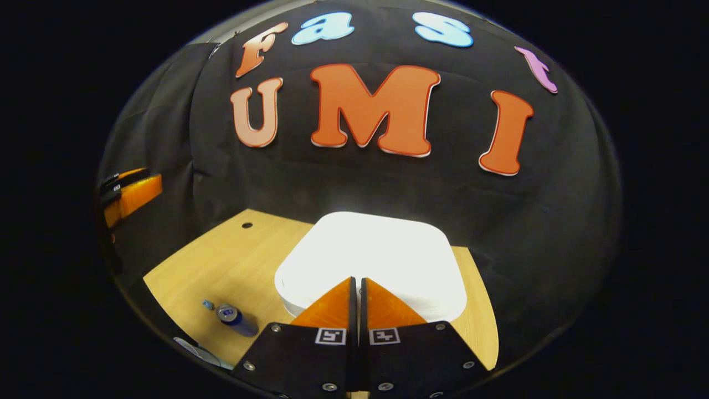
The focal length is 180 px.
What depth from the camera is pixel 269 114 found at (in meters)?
0.48

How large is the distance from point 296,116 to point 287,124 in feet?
0.15

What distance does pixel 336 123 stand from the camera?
1.453 feet

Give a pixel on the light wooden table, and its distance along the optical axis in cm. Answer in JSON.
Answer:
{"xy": [221, 260], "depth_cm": 44.2}

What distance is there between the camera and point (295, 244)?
23.12 inches

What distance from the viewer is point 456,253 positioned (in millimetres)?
577

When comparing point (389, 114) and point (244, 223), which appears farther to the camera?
point (244, 223)

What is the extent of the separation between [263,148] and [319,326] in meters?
0.66

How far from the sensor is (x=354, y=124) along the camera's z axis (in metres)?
0.43

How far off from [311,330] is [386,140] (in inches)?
18.16

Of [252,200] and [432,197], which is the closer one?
[432,197]

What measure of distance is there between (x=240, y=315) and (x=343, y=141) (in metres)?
0.55

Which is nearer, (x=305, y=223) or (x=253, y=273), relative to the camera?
(x=253, y=273)

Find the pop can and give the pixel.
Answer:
(235, 319)

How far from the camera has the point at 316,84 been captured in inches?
15.15

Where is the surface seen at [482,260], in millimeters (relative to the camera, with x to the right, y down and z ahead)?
(516, 259, 551)

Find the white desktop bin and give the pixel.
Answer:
(376,249)

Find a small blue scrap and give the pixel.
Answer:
(207, 304)

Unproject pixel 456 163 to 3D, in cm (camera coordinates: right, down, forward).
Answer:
(27.1, -12.5, 41.3)

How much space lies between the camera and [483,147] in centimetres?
36.0

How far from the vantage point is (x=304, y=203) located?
645mm
